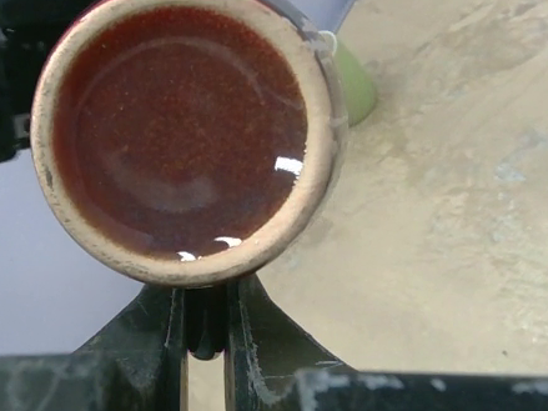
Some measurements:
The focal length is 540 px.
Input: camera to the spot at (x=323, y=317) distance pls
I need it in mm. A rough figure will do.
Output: 584
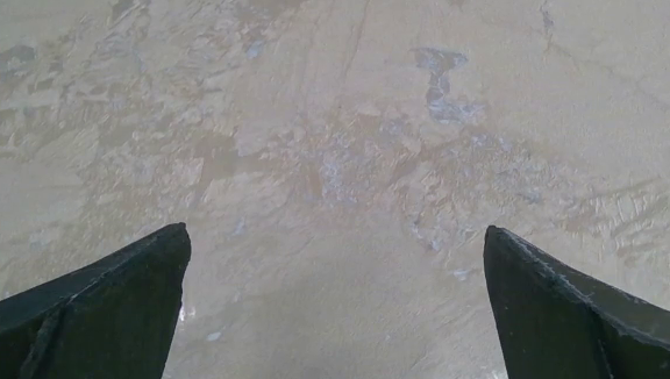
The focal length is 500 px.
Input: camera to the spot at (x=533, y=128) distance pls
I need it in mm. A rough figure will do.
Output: 271
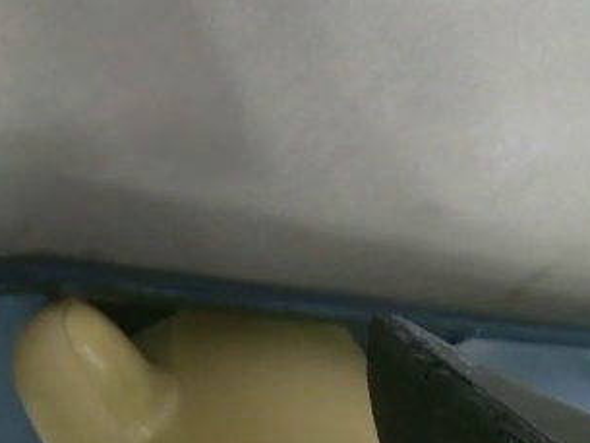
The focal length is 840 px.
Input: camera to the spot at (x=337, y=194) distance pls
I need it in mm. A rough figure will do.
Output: 194
